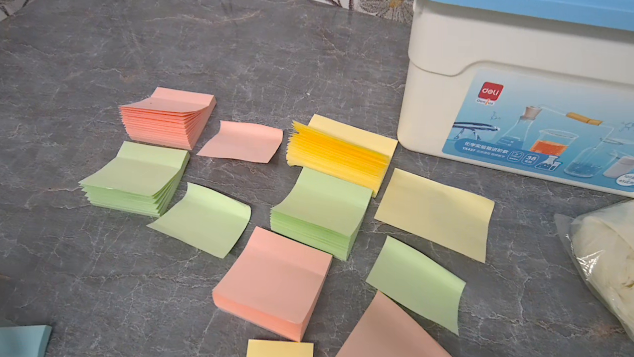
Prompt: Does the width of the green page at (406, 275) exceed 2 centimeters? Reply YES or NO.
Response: YES

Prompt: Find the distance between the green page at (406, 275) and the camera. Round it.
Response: Approximately 30 centimeters

